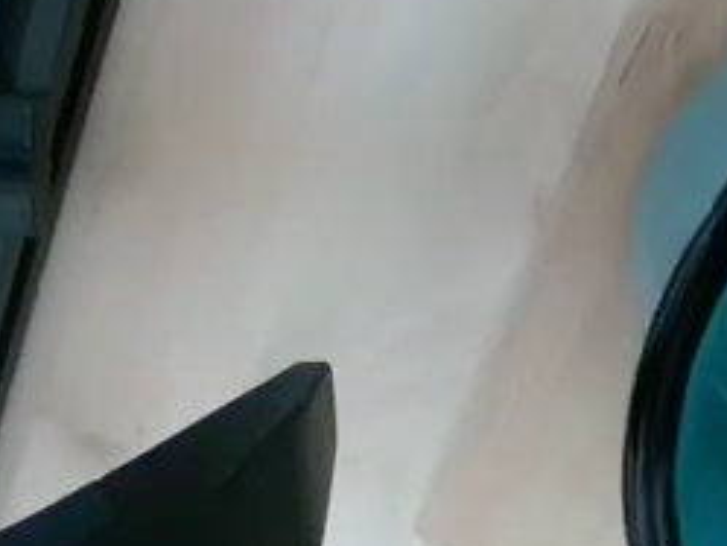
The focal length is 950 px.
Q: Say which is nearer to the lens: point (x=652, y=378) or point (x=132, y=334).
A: Point (x=652, y=378)
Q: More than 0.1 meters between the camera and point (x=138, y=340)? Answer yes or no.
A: Yes
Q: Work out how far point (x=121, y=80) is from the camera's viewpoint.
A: 0.200 meters
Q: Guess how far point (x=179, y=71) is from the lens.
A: 0.197 meters
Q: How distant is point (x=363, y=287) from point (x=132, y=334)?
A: 0.053 meters
